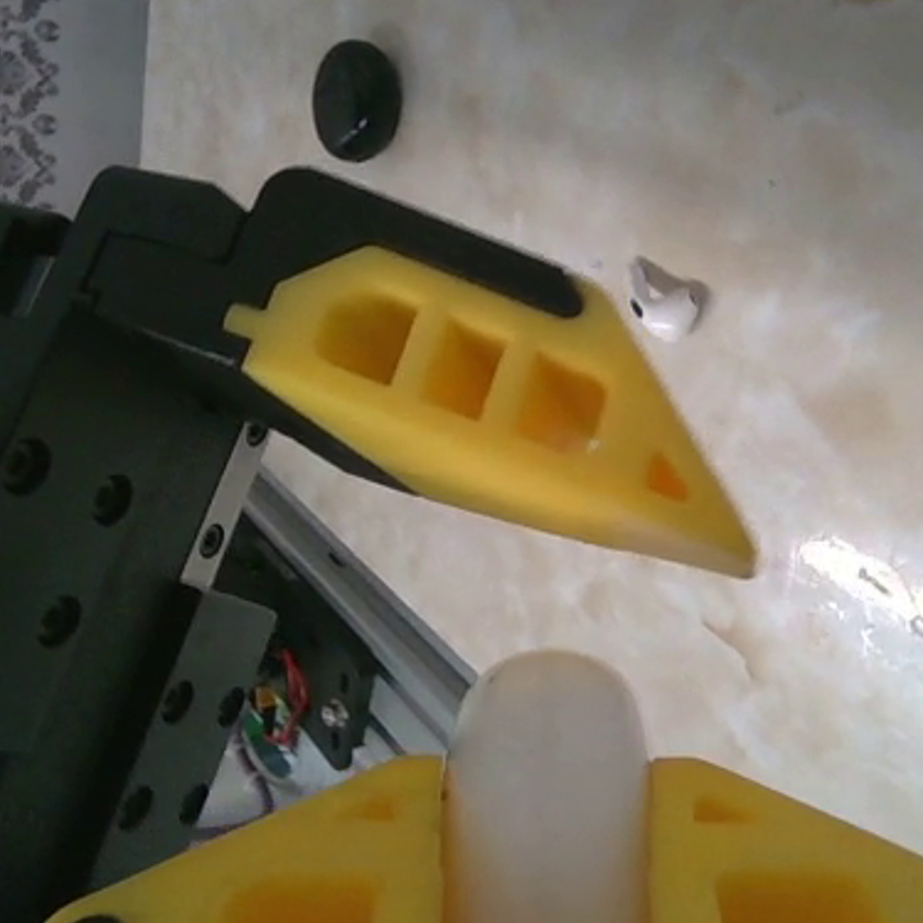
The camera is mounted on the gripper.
### How much jaw opening does the white stemmed earbud require, in cm?
2.3 cm

### Tell me how far into the scene the white stemmed earbud sits, measured from the camera. Report lengths in cm.
28.9 cm

